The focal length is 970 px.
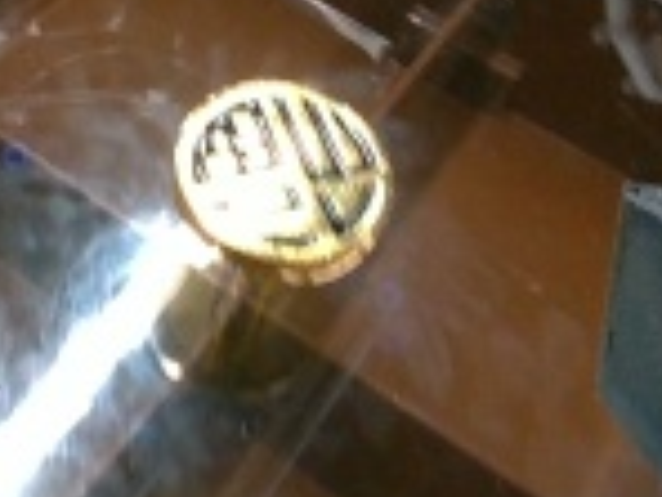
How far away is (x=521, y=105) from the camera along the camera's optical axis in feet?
0.898

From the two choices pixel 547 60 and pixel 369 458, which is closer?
pixel 369 458

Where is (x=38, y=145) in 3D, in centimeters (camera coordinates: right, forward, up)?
(-7.5, 24.1, 2.6)

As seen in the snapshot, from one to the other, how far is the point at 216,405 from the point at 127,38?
109 mm

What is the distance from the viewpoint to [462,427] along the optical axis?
0.227m

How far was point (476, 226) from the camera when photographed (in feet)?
0.840

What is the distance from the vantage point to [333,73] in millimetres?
273

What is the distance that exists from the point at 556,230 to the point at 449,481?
0.093 metres

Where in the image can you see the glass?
(606, 105)

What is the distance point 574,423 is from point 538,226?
5.3cm

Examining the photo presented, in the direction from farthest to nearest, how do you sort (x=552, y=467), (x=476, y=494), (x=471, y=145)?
(x=471, y=145)
(x=552, y=467)
(x=476, y=494)

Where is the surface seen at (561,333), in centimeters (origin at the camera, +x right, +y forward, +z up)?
(5.5, 24.6, -2.0)

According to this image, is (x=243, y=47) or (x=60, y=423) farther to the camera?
(x=243, y=47)

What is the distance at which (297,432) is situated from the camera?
21.3 centimetres

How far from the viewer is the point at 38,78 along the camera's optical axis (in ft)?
0.822

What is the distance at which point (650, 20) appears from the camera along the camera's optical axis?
238 mm

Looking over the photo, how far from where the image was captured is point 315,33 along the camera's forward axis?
0.914ft

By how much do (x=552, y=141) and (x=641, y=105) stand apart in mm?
27
